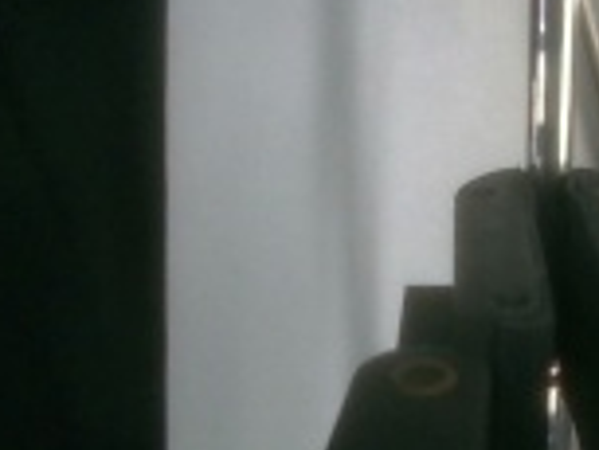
Operator: Need the farther of the point at (107, 279) and the point at (311, 424) from the camera. Answer in a sentence.
Robot: I'd go with the point at (107, 279).
Operator: Could you estimate how far the point at (397, 135) is from the camera (inches)? Tell me briefly.
Robot: 6.3 inches, roughly.
Operator: Give me the range from the camera to the point at (72, 307). Use inches. Tell me briefly.
Robot: 9.5 inches, roughly.
Operator: Compare the depth of the point at (88, 424) and the point at (197, 178). Which is farther? Answer in a sentence.
Robot: The point at (88, 424) is further.
Operator: The point at (409, 236) — depth (inches)? Tell me briefly.
Robot: Around 6.4 inches.
Operator: Work out how far the point at (311, 424) is from the point at (409, 236). Use inches. Tell me briefly.
Robot: approx 1.6 inches
